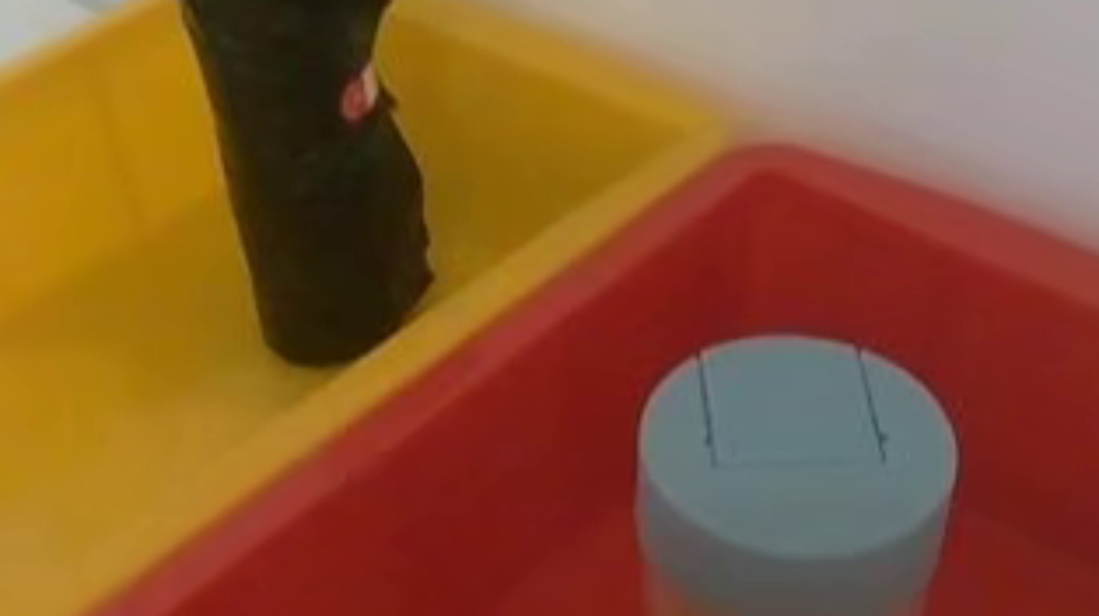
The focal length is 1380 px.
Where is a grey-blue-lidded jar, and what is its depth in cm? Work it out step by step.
Pixel: (796, 456)
Edge pixels: (645, 560), (936, 560)
Size in the image = 936 - 645 = 291 px
Physical size: about 4.4 cm
Depth = focal length * physical size / size in the image = 1380 * 4.4 / 291 = 20.9 cm
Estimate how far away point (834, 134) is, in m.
0.318
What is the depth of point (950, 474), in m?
0.209
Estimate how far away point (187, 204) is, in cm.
42.3
